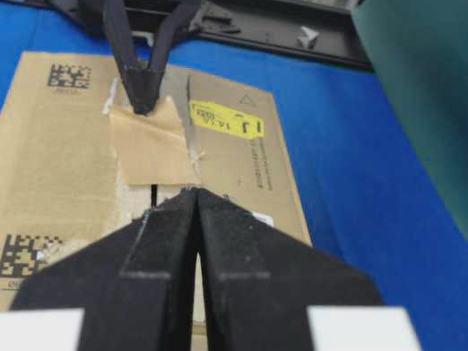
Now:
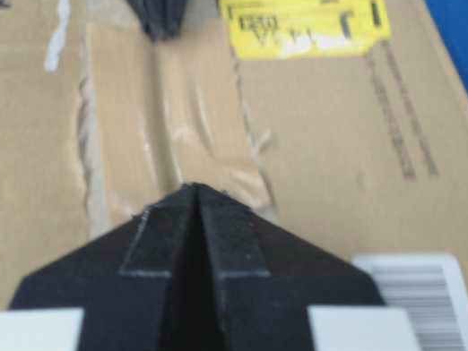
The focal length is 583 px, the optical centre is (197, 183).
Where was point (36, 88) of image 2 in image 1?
[97, 119]
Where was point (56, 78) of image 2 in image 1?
[107, 116]
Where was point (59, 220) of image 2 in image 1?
[102, 165]
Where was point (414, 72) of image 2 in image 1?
[273, 151]
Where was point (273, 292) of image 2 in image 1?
on the gripper
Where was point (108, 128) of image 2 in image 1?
[129, 137]
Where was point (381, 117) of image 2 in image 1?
[254, 163]
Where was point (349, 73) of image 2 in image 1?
[242, 144]
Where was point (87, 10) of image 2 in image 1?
[124, 95]
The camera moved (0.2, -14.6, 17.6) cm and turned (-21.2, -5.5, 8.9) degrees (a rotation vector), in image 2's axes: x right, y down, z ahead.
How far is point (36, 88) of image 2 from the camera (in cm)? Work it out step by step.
Same point in image 1: (97, 119)
Lens distortion: small
Without the rotation = (97, 119) rotated by (21.2, 5.5, -8.9) degrees = (119, -102)
Parallax in y = -102 - 88 = -190 px
Pixels from centre = -102 - 183 = -285 px
Depth = (focal length × move down - pixels from centre × move ahead) / parallax = (583 × (-14.6) - (-285) × 17.6) / (-190) = (-8511.8 - (-5016)) / (-190) = -3495.8 / (-190) = 18.4 cm
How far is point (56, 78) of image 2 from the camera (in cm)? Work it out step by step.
Same point in image 1: (107, 116)
Lens distortion: small
Without the rotation = (107, 116) rotated by (21.2, 5.5, -8.9) degrees = (129, -108)
Parallax in y = -108 - 78 = -186 px
Pixels from centre = -108 - 183 = -291 px
Depth = (focal length × move down - pixels from centre × move ahead) / parallax = (583 × (-14.6) - (-291) × 17.6) / (-186) = (-8511.8 - (-5121.6)) / (-186) = -3390.2 / (-186) = 18.2 cm
